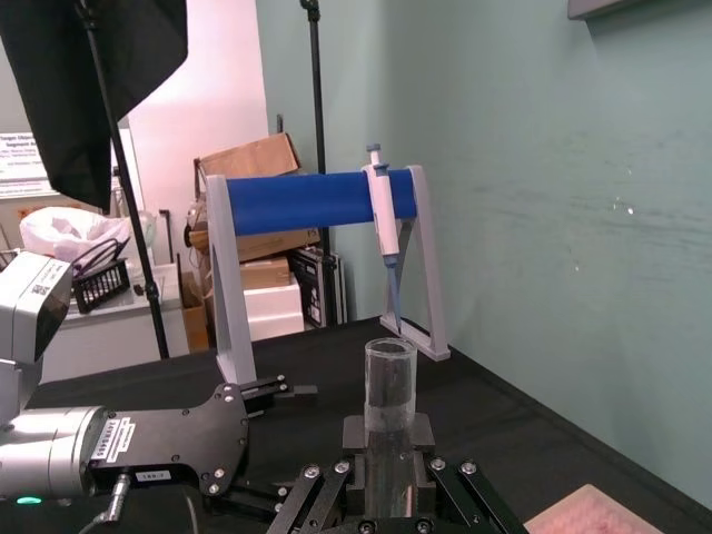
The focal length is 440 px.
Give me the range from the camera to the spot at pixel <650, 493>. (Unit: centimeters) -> 38.8 cm
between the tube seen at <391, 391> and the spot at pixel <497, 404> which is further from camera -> the spot at pixel <497, 404>
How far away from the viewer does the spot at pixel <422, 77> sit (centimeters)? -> 110.9 cm
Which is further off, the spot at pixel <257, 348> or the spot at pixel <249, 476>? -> the spot at pixel <257, 348>
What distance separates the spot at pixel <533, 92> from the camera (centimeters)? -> 80.3 cm
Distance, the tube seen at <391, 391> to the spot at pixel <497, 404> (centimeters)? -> 42.1 cm
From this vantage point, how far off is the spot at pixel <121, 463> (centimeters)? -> 27.5 cm
